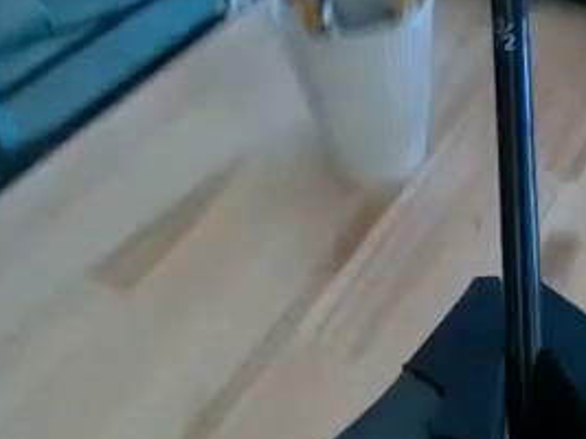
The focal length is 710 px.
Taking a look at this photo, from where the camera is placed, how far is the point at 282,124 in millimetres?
474

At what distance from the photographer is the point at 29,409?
362mm

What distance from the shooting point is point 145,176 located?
46.3 cm

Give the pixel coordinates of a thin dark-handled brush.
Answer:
(501,49)

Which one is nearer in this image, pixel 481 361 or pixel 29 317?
pixel 481 361

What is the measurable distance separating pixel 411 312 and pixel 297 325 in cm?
5.6

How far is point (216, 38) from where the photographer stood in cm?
56.6

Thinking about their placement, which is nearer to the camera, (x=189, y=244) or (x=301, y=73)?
(x=301, y=73)

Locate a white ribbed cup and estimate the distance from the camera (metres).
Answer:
(365, 58), 0.339 metres

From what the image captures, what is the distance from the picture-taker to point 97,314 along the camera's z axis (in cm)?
39.2

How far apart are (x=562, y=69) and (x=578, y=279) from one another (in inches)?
7.20

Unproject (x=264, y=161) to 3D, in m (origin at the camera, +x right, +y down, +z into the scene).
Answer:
(-0.015, -0.036, 0.450)

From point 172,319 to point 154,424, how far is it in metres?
0.06

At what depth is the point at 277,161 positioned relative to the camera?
1.468ft

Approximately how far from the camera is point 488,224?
0.37 metres

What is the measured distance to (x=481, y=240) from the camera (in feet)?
1.21

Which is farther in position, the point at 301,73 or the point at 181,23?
the point at 181,23

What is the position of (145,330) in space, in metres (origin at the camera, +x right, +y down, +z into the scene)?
(-0.069, 0.054, 0.378)

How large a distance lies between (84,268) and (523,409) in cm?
36.5
